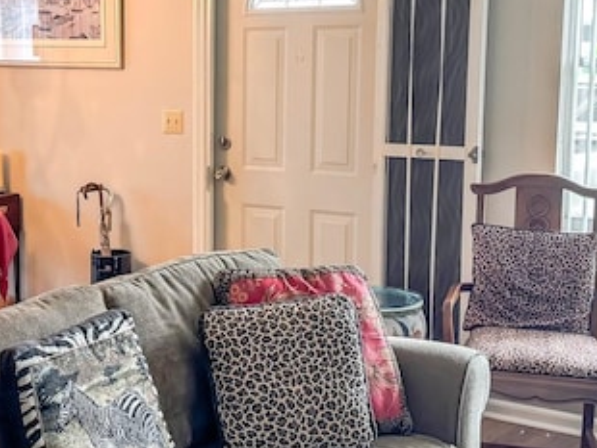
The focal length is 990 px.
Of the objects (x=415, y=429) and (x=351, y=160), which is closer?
(x=415, y=429)

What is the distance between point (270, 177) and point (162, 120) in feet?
2.03

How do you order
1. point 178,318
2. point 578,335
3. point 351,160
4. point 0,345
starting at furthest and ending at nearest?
point 351,160, point 578,335, point 178,318, point 0,345

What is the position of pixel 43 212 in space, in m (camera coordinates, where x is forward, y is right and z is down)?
(5.11, -1.34, -0.06)

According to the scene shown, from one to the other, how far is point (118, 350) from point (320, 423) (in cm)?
56

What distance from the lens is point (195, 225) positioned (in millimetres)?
4642

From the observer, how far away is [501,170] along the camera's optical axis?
3.97 meters

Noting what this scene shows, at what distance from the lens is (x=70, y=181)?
501 centimetres

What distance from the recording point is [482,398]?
2673mm

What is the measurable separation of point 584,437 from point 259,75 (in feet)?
6.59

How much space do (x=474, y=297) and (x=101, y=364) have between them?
1.90 metres

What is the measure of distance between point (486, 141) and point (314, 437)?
1916 millimetres

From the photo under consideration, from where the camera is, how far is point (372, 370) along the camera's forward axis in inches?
101

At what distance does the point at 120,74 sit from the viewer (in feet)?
15.7

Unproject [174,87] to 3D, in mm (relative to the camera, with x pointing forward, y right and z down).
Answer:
(4629, -586, -647)

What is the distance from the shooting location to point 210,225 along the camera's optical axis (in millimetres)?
4635

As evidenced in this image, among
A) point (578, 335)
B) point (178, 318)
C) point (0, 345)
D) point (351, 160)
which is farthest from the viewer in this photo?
point (351, 160)

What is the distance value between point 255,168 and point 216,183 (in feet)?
0.73

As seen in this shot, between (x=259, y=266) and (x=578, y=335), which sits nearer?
(x=259, y=266)

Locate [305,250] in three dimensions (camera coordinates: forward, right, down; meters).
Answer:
(4.47, 0.03, 0.12)

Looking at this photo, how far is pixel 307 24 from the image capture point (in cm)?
431

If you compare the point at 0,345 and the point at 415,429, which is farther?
the point at 415,429

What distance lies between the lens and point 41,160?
5.07 metres
